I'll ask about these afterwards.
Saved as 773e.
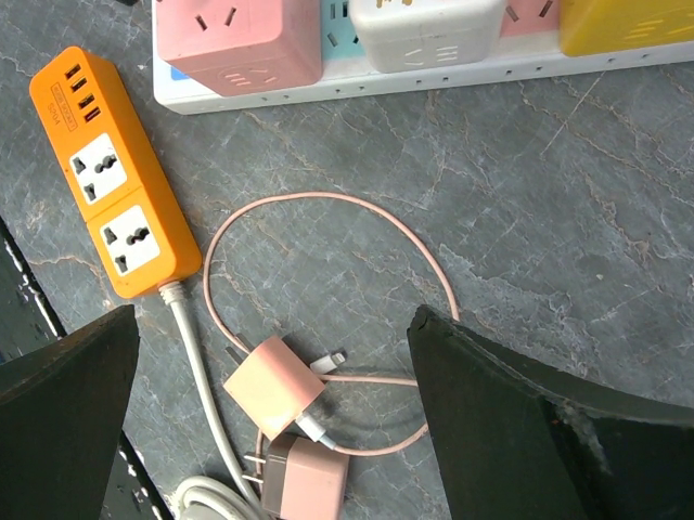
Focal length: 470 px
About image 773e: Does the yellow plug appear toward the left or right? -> left
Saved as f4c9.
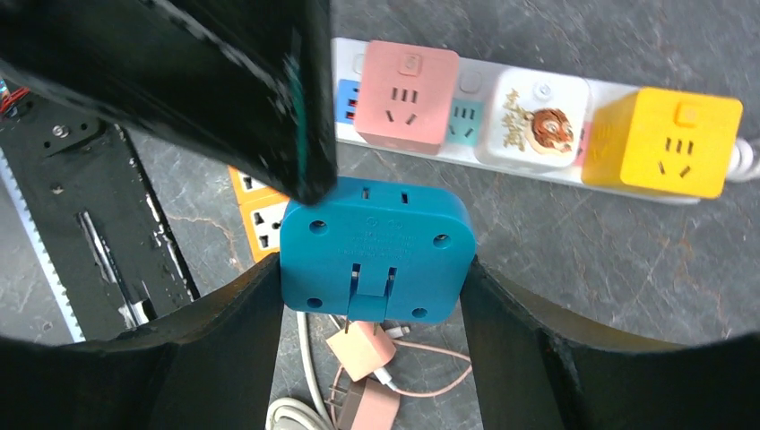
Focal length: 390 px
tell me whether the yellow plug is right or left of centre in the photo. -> right
